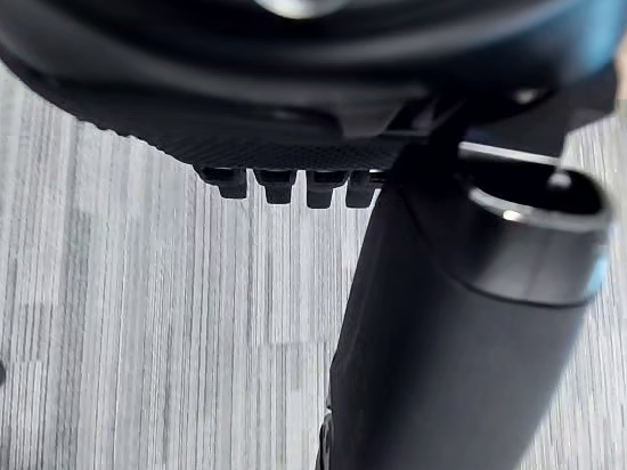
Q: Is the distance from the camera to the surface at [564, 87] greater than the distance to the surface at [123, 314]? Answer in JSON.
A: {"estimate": false}
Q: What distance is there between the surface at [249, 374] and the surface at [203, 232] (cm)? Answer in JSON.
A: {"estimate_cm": 28.6}
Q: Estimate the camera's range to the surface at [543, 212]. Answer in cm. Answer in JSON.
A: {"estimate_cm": 3.8}
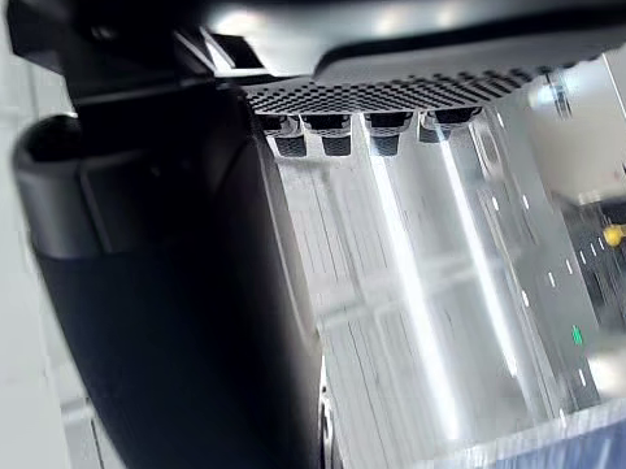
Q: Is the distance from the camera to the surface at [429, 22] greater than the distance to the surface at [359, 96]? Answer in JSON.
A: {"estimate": false}
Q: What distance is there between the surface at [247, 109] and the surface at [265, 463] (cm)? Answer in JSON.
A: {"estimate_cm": 5.8}
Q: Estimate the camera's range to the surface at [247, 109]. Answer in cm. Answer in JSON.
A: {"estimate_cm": 6.5}
